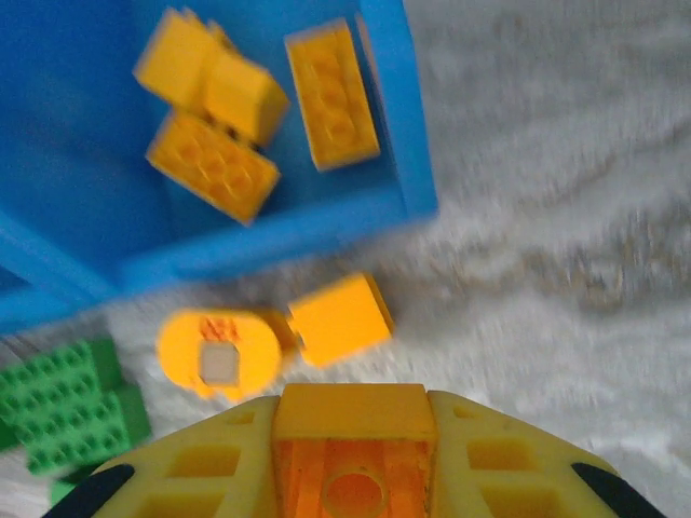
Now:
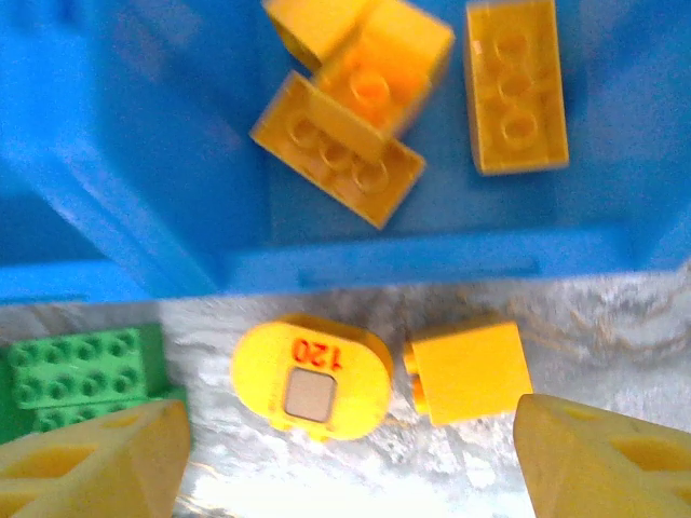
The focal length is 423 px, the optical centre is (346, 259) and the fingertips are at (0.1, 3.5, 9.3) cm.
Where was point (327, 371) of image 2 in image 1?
[229, 342]
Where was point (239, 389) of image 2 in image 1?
[167, 370]
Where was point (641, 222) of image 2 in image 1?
[402, 186]
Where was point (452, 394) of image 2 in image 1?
[327, 342]
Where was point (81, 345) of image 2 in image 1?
[45, 364]
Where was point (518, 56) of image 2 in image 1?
[331, 76]
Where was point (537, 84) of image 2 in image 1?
[347, 94]
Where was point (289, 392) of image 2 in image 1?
[204, 364]
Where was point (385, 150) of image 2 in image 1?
[245, 161]
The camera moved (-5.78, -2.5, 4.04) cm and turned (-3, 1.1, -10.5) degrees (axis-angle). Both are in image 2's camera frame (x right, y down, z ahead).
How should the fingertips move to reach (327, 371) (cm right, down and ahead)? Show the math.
Match in image 1: (229, 342)
Lens distortion: small
Corrected for the turn = (229, 342) rotated by (3, -1.1, 10.5) degrees = (210, 296)
Disparity in x = 210 - 327 = -117 px
Pixels from centre = 210 - 346 = -136 px
Depth = (focal length * move right - pixels from centre * move ahead) / disparity = (423 * (-5.78) - (-136) * 4.04) / (-117) = (-2444.94 - (-549.44)) / (-117) = -1895.5 / (-117) = 16.2 cm
Right of the camera = (x - centre x) * depth / focal length = (327 - 346) * 16.2 / 423 = -0.7 cm
Down from the camera = (y - centre y) * depth / focal length = (371 - 259) * 16.2 / 423 = 4.3 cm
From the fingertips = (right, down, depth) - fingertips = (-0.7, 4.3, 16.2) - (0.1, 3.5, 9.3) = (-0.8, 0.8, 6.9) cm
Between the fingers? no
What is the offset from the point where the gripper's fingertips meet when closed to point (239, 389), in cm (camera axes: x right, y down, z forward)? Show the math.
Match in image 1: (167, 370)
Lens distortion: small
Corrected for the turn = (167, 370) rotated by (3, -1.1, 10.5) degrees = (144, 313)
Disparity in x = 144 - 239 = -95 px
Pixels from centre = 144 - 346 = -202 px
Depth = (focal length * move right - pixels from centre * move ahead) / disparity = (423 * (-5.78) - (-202) * 4.04) / (-95) = (-2444.94 - (-816.08)) / (-95) = -1628.86 / (-95) = 17.1 cm
Right of the camera = (x - centre x) * depth / focal length = (239 - 346) * 17.1 / 423 = -4.3 cm
Down from the camera = (y - centre y) * depth / focal length = (389 - 259) * 17.1 / 423 = 5.3 cm
From the fingertips = (right, down, depth) - fingertips = (-4.3, 5.3, 17.1) - (0.1, 3.5, 9.3) = (-4.4, 1.8, 7.8) cm
Between the fingers? no
